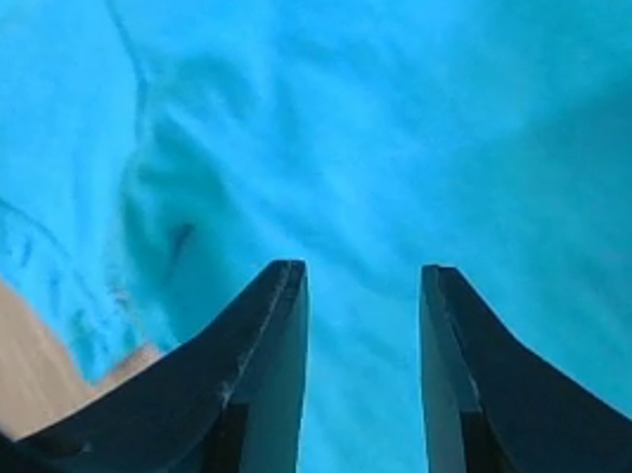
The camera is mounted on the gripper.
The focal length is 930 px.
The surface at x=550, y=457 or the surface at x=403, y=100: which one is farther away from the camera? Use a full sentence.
Of the two, the surface at x=550, y=457 and the surface at x=403, y=100, the farther is the surface at x=403, y=100.
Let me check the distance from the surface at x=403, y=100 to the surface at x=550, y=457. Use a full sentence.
The surface at x=550, y=457 lies at a distance from the surface at x=403, y=100 of about 4.8 inches.
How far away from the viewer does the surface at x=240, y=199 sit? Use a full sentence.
The surface at x=240, y=199 sits 8.7 inches from the camera.
